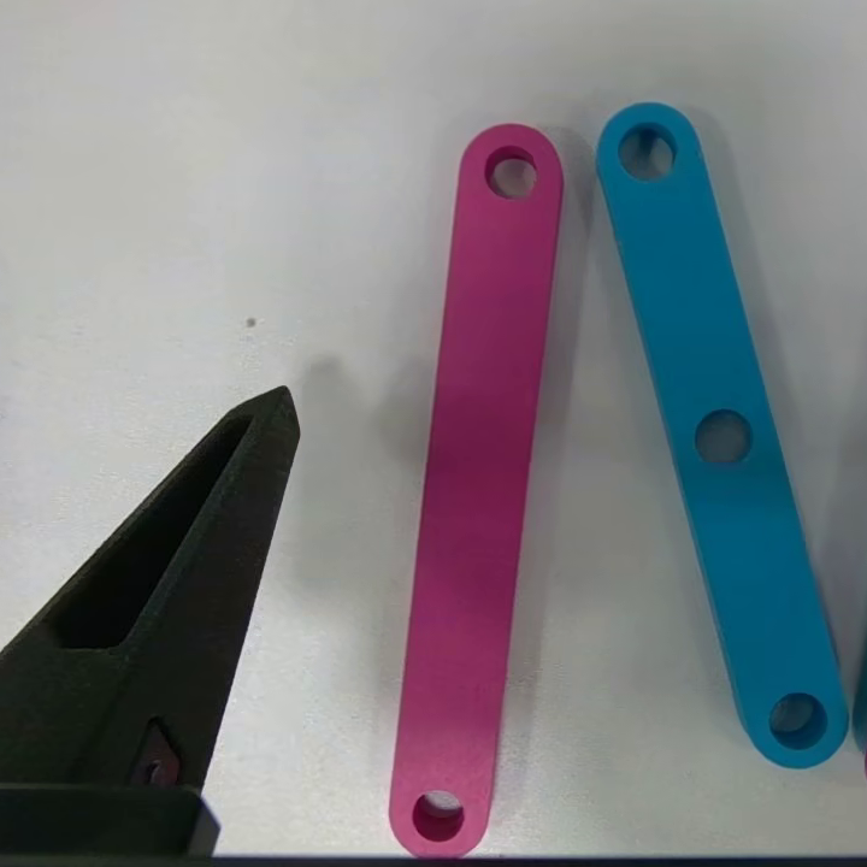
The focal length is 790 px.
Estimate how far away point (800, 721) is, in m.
0.140
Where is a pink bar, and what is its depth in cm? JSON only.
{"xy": [503, 226], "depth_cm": 13.4}
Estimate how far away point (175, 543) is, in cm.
9.5
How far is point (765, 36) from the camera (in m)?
0.140
